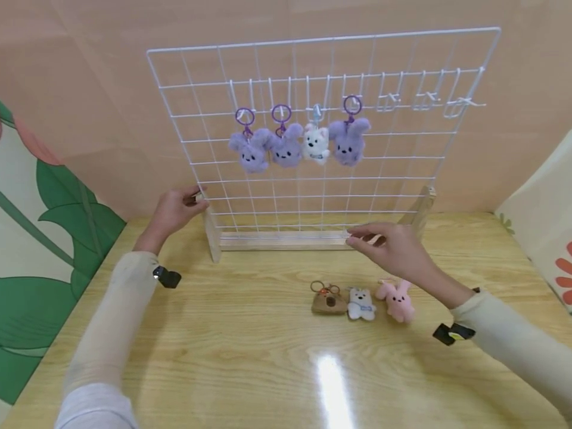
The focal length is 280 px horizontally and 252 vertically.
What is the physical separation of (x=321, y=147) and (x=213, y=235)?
34.3 centimetres

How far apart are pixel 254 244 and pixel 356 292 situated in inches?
10.30

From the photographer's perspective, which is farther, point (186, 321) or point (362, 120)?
point (186, 321)

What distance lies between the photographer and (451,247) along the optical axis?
692mm

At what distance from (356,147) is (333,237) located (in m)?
0.30

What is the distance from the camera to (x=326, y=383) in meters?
0.48

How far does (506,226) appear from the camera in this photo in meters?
0.73

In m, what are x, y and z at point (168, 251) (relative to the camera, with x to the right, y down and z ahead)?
(-0.302, 0.106, 0.714)

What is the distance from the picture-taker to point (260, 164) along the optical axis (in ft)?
1.53

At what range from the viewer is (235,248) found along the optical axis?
687mm

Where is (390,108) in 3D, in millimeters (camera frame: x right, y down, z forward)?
(155, -175, 424)

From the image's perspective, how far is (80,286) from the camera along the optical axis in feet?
2.01

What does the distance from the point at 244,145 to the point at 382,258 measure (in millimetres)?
288

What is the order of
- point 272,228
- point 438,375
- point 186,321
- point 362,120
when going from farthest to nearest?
point 272,228
point 186,321
point 438,375
point 362,120

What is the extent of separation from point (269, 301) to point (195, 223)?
13.87 inches

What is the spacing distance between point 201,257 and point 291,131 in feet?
1.40

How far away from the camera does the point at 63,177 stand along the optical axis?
1.932 ft

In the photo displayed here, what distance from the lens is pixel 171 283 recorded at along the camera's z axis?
492 mm

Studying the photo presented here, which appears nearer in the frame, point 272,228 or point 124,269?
point 124,269

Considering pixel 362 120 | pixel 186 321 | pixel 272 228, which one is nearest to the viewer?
pixel 362 120

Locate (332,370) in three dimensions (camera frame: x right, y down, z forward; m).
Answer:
(0.080, 0.298, 0.490)

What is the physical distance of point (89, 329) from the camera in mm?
368
